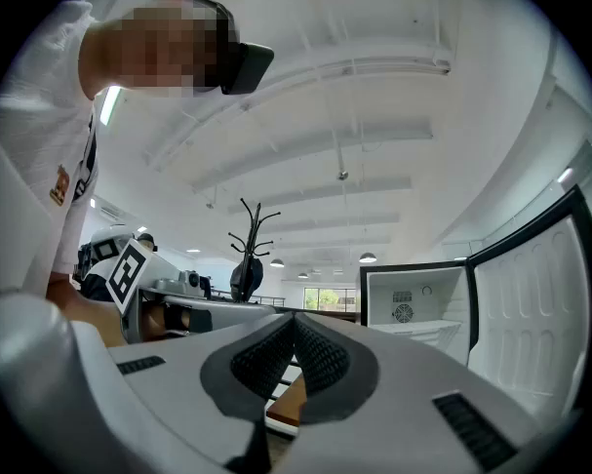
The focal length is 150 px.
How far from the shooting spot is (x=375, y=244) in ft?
18.21

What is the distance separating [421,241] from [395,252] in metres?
1.18

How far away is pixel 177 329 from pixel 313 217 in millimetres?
4718

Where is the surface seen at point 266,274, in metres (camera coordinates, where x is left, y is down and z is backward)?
(1.430, 1.848, -7.032)

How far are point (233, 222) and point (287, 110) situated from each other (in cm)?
422.3

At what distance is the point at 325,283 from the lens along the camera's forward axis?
6.74m

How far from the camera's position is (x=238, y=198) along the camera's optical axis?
4211 millimetres

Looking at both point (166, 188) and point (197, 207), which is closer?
point (166, 188)

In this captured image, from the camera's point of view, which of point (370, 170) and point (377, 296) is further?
point (370, 170)

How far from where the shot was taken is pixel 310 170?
125.48 inches

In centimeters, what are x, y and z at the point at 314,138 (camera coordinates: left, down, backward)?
(-36.8, -189.4, -254.1)

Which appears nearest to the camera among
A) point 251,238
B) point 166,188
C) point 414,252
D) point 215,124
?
point 251,238

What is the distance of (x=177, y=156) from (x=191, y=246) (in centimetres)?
445.9

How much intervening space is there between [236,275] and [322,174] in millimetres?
3012

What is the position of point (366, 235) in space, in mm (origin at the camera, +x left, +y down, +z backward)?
(-2614, -54, -5219)

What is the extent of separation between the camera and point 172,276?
15.3 cm

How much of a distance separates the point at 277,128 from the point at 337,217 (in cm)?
314.6

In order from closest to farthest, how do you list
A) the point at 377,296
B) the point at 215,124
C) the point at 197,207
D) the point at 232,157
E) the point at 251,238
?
the point at 377,296, the point at 251,238, the point at 215,124, the point at 232,157, the point at 197,207

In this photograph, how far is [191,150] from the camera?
2.66m

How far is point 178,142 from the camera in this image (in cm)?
232.2

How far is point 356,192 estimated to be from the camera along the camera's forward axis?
359.3 centimetres

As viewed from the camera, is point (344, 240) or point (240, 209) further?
point (344, 240)

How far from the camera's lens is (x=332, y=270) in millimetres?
6936
